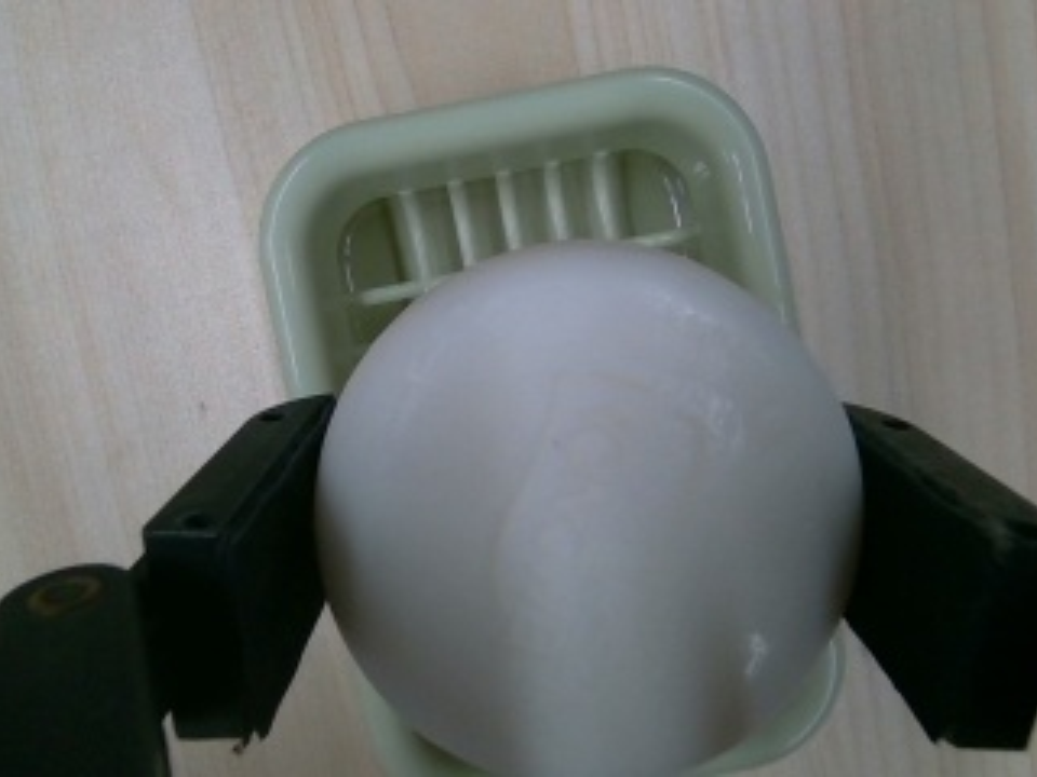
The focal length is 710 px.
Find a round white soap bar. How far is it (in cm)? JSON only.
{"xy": [591, 484], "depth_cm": 7.1}
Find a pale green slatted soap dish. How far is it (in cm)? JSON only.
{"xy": [584, 153], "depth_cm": 11.8}
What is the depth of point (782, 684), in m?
0.076
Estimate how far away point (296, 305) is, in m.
0.111
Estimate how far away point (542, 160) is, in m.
0.117
